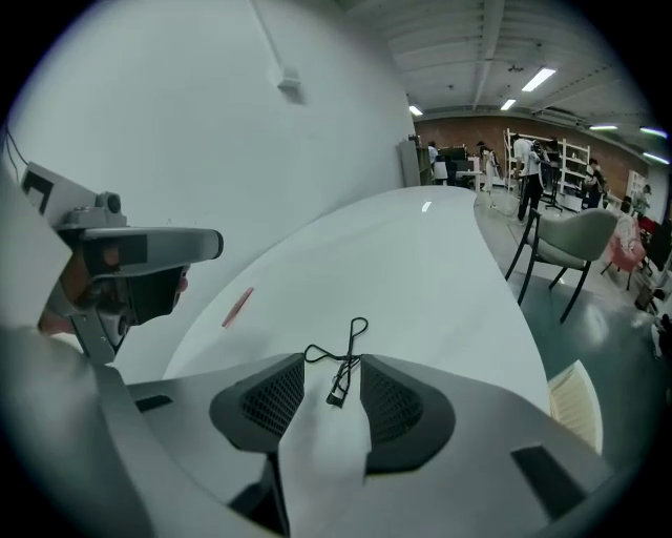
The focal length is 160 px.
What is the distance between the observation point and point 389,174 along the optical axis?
40.64 inches

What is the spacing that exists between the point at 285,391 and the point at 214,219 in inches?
17.90

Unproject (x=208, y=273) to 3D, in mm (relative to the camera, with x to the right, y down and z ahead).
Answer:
(-337, -8, 370)

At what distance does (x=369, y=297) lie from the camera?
0.219 metres

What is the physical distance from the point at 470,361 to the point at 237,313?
34.6 centimetres

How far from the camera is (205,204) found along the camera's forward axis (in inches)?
12.90

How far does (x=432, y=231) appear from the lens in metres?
0.313

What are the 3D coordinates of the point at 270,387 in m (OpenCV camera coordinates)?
(-0.032, 0.057, 0.069)

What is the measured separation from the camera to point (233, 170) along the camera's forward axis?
35.7 centimetres

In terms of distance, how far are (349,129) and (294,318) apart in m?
0.925

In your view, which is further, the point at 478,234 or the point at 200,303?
the point at 200,303

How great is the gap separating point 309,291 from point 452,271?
22.9 cm

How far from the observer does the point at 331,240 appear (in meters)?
0.413

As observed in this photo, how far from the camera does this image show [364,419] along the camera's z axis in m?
0.107

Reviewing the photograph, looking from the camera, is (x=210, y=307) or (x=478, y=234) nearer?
(x=478, y=234)

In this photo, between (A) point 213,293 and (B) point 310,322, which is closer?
(B) point 310,322

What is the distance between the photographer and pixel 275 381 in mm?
74
